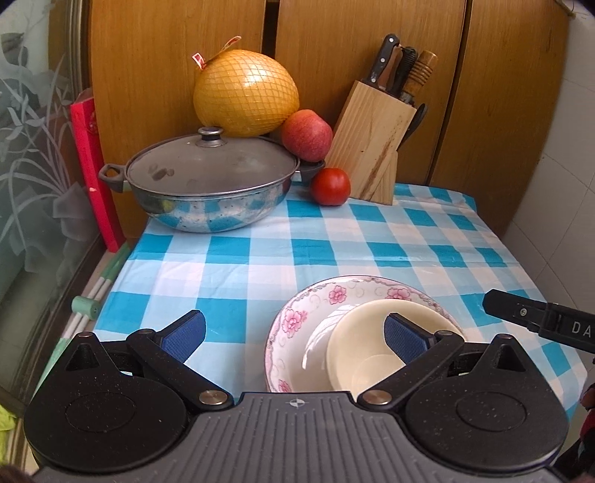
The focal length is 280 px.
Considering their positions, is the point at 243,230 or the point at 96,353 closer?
the point at 96,353

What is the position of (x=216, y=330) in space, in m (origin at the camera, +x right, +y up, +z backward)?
(-0.080, -0.078, -0.259)

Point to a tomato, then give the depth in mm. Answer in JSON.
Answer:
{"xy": [331, 187], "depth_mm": 442}

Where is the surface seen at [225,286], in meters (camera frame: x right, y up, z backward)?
(-0.081, -0.040, -0.307)

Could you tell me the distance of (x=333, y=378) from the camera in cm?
15.7

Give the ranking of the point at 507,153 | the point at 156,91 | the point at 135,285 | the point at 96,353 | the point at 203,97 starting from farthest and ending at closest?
1. the point at 507,153
2. the point at 156,91
3. the point at 203,97
4. the point at 135,285
5. the point at 96,353

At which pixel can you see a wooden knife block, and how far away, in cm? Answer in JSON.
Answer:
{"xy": [372, 149], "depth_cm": 45.1}

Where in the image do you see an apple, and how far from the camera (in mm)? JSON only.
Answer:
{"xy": [307, 136], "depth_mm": 385}

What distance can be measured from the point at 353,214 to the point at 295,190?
0.12 meters

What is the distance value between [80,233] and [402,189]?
2.820 ft

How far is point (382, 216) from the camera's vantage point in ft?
1.55

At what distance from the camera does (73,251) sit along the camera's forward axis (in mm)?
596

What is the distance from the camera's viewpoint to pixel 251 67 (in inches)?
12.62

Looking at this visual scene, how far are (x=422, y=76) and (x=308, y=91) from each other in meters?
0.21

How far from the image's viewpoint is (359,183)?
49.4cm

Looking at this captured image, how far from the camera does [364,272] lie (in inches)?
13.81

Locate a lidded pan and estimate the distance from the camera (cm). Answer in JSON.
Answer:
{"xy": [208, 186], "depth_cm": 30.8}

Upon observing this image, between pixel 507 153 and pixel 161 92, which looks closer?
pixel 161 92

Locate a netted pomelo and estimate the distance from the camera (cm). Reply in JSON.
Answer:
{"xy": [245, 100], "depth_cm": 33.8}

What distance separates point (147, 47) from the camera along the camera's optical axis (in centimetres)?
36.7

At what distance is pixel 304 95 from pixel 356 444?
1.733ft

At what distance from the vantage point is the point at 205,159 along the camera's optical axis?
1.120 ft

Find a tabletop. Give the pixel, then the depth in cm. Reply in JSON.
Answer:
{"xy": [372, 238], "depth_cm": 41.6}
